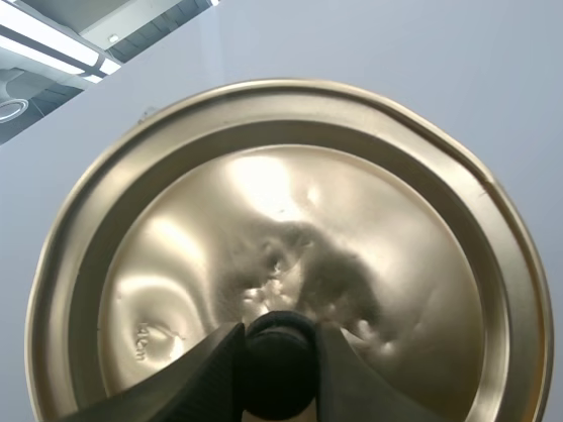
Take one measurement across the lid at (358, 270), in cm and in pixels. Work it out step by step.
Real size ≈ 18.7 cm
Endpoints: (49, 234), (547, 293)
Apparent size = √((547 − 49)² + (293 − 234)²) = 501 px
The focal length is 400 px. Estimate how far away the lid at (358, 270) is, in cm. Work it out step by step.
Depth = focal length × real size / apparent size = 400 × 18.7 / 501 = 14.9 cm
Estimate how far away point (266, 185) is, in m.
0.154
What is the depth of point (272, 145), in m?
0.156
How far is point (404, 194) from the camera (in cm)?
15.3
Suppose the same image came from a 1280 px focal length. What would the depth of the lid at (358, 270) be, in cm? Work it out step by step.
Depth = focal length × real size / apparent size = 1280 × 18.7 / 501 = 47.8 cm
